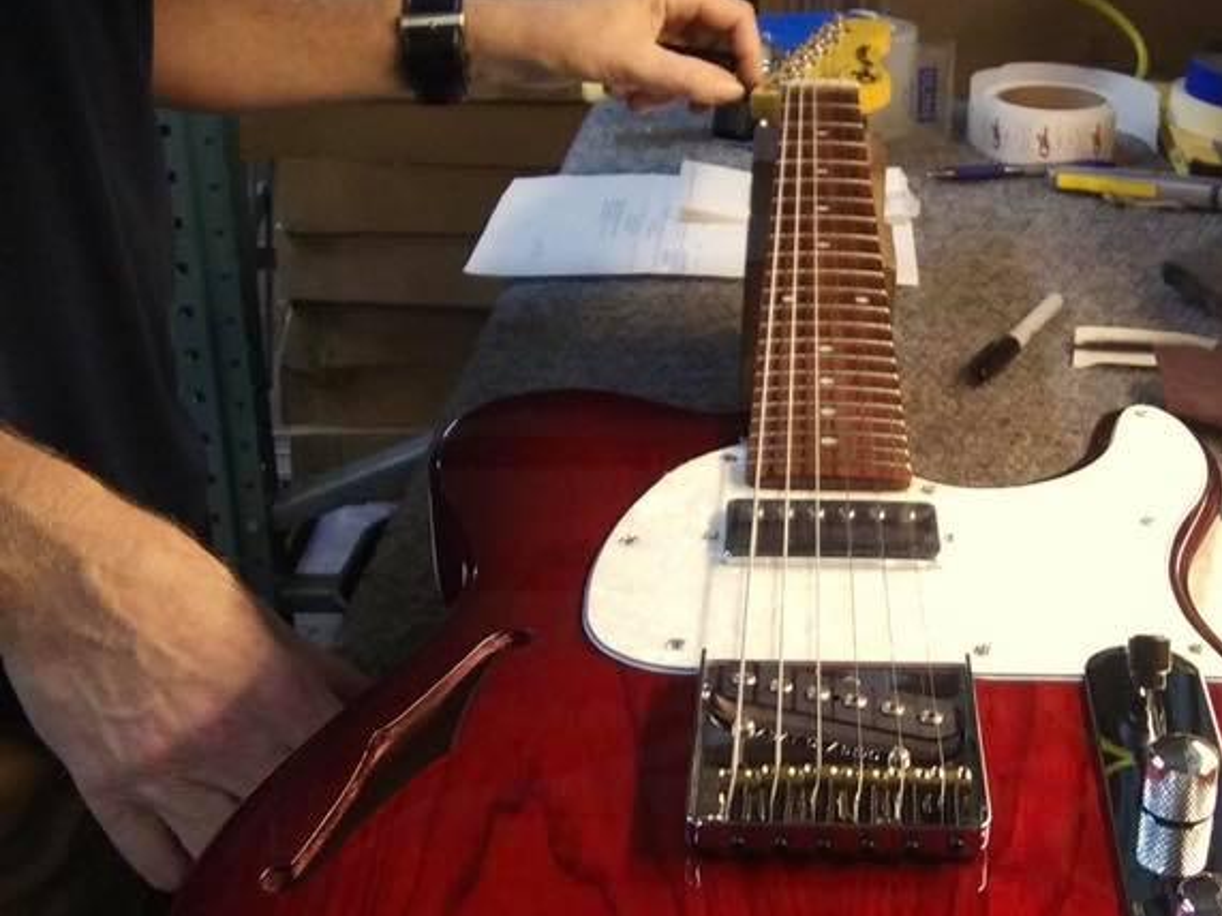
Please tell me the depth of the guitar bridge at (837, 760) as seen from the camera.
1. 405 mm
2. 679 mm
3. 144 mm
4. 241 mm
2.

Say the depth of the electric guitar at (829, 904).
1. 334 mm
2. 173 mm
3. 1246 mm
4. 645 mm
4.

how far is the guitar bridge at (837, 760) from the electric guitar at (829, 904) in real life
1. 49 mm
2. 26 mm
1.

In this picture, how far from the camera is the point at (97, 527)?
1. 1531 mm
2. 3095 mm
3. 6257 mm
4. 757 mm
4.

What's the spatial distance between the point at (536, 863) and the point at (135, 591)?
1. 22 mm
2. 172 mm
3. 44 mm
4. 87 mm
2.

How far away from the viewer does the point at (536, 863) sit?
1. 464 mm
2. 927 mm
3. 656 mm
3.

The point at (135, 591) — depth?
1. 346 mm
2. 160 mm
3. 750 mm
3.

